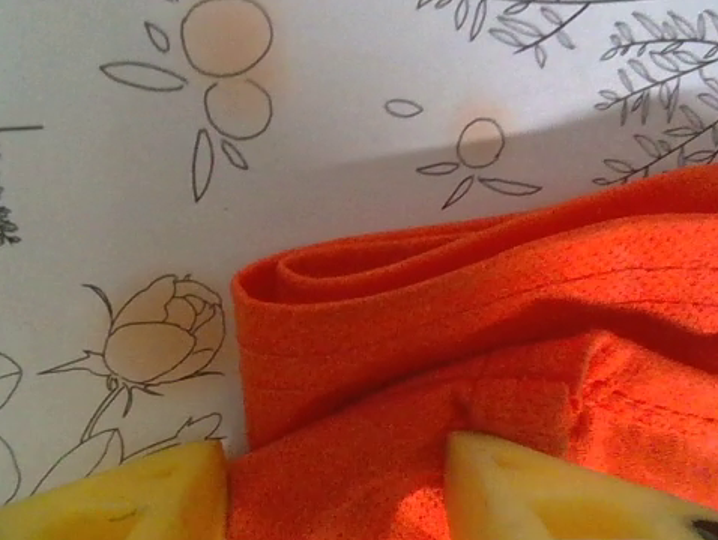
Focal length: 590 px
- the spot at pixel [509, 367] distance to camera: 9.3 centimetres
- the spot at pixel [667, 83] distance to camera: 10.4 centimetres
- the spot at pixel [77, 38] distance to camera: 7.4 centimetres
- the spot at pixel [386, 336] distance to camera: 8.8 centimetres
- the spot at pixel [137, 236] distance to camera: 8.3 centimetres
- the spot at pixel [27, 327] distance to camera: 8.1 centimetres
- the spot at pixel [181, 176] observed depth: 8.3 centimetres
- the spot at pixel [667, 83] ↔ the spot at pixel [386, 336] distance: 6.7 centimetres
